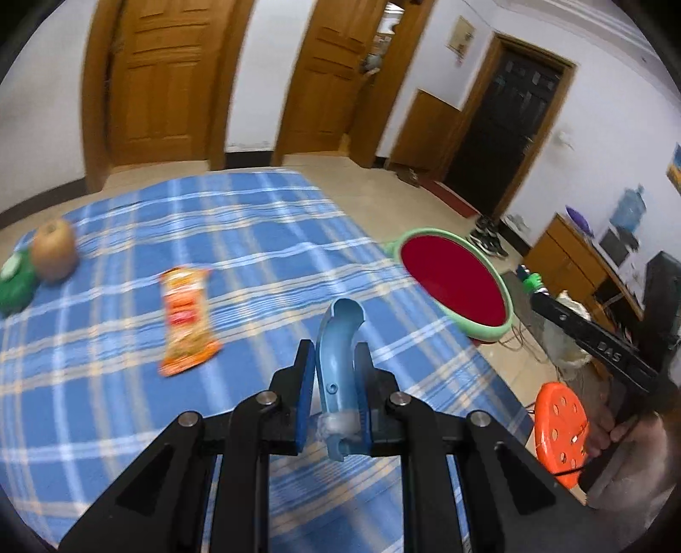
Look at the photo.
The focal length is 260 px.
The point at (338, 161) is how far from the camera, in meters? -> It's about 2.158m away.
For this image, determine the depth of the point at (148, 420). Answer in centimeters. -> Its depth is about 12.9cm.
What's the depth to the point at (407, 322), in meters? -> 0.269m, roughly.
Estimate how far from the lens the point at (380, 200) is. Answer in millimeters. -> It's 1797mm away.
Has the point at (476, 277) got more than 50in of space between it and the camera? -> no
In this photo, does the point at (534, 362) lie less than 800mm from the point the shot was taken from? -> no
